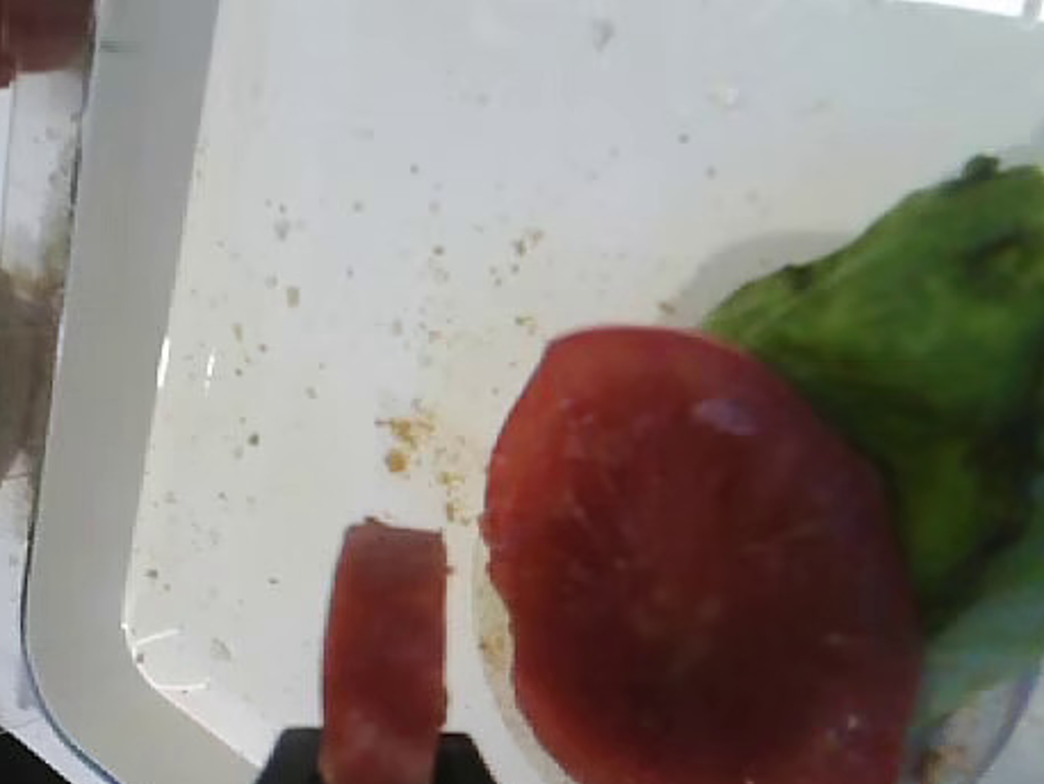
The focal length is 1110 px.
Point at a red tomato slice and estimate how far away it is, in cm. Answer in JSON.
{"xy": [700, 573], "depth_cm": 15.5}
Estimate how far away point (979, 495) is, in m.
0.138
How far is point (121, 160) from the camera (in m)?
0.239
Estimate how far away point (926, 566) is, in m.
0.145
